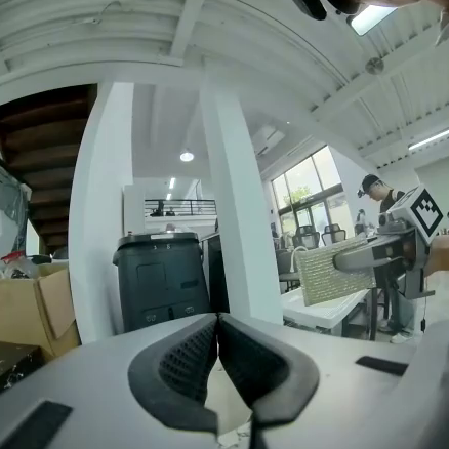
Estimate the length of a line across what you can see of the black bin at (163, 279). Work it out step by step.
Actual size ≈ 53.5 cm
Opposite edges: (119, 284), (202, 270)
Size in pixels = √((202 - 119)² + (284 - 270)²) = 84 px
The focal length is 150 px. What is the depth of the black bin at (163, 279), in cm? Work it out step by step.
Distance from the camera = focal length × actual size / size in pixels = 150 × 53.5 / 84 = 95.5 cm
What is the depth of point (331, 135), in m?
2.00
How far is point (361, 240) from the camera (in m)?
0.20
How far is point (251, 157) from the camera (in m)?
0.92
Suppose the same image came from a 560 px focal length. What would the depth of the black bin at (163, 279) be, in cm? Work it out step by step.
Distance from the camera = focal length × actual size / size in pixels = 560 × 53.5 / 84 = 356.7 cm
